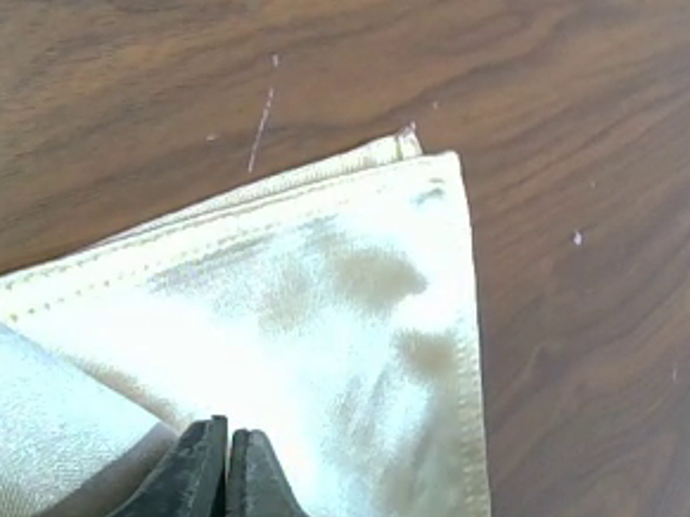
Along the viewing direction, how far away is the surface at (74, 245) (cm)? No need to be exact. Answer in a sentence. The camera is separated from the surface at (74, 245) by 15 cm.
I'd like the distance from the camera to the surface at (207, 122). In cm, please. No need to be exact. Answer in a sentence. The camera is separated from the surface at (207, 122) by 17 cm.
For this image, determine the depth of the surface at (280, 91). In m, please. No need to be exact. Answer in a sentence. The range from the camera to the surface at (280, 91) is 0.19 m.
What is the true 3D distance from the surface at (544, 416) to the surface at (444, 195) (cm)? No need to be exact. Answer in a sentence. Going straight from the surface at (544, 416) to the surface at (444, 195) covers 10 cm.
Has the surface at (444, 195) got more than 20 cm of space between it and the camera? yes
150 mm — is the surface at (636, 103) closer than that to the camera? no
